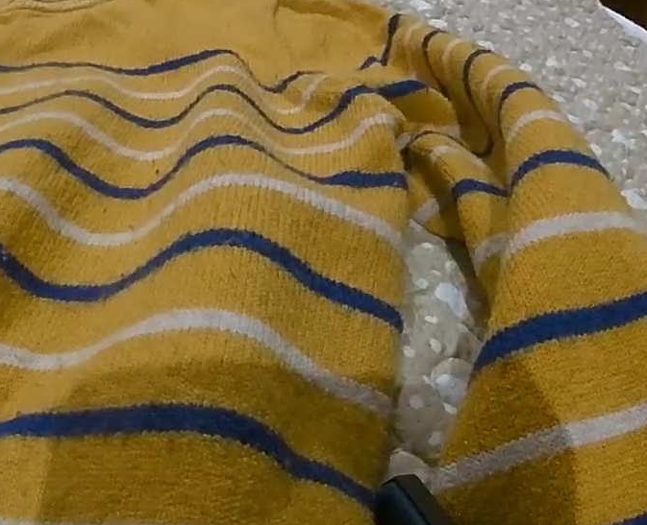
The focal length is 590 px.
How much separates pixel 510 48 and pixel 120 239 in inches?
11.87

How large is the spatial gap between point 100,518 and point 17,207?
0.087 metres

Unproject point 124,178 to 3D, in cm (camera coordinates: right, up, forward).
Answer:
(-5.8, 2.6, 16.6)

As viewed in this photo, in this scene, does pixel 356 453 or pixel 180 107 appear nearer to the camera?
pixel 356 453

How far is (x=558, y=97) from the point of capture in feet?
0.993

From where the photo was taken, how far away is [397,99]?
0.207m

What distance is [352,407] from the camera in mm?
111

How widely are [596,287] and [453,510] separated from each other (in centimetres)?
5.2

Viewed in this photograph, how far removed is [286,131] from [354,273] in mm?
73

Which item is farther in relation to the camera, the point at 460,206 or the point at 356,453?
the point at 460,206

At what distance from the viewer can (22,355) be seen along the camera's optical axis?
0.110 m

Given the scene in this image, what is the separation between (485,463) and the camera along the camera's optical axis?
0.345 feet

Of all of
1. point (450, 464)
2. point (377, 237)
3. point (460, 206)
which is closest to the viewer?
point (450, 464)

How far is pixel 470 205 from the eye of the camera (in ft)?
0.543

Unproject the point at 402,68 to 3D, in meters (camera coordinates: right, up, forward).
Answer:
(0.040, 0.088, 0.261)

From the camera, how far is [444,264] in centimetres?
16.3

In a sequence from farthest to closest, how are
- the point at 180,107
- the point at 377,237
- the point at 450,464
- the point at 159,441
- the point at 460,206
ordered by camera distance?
the point at 180,107, the point at 460,206, the point at 377,237, the point at 450,464, the point at 159,441

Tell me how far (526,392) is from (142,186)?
0.382 ft

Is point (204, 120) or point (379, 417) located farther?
point (204, 120)

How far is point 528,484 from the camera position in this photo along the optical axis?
97mm

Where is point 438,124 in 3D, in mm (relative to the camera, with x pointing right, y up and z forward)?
(44, 50, 211)

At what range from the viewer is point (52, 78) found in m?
0.209

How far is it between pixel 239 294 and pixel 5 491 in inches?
2.23
